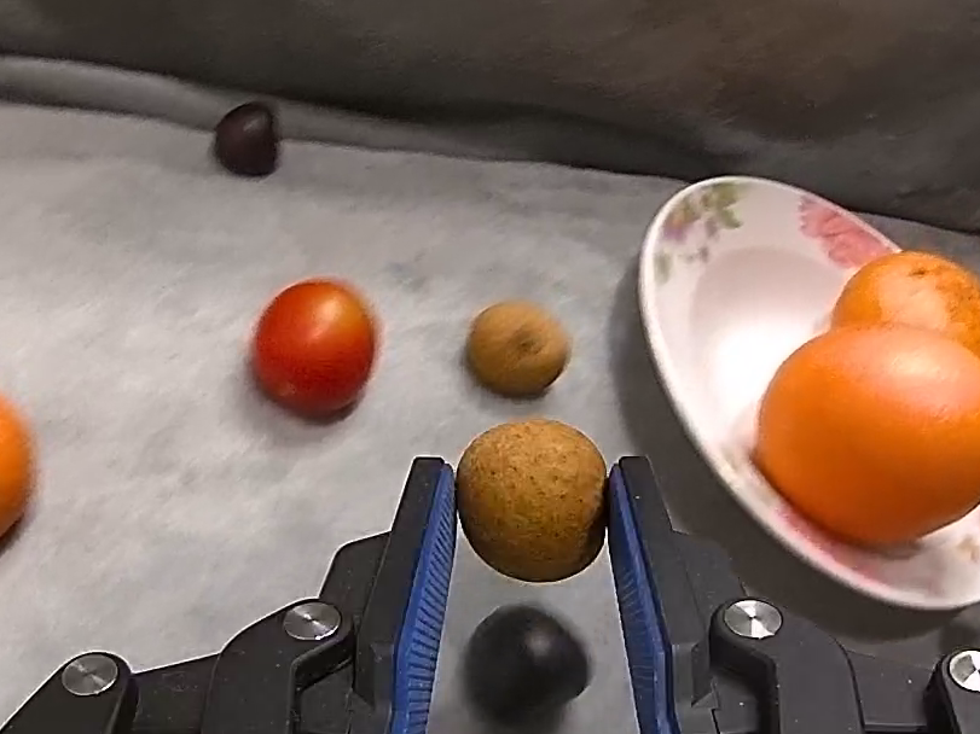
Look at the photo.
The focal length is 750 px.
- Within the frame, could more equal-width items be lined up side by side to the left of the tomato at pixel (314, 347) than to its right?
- No
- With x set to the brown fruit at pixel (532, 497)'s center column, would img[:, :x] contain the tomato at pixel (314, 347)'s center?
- Yes
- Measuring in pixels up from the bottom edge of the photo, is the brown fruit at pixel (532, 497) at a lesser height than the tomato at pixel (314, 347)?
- Yes
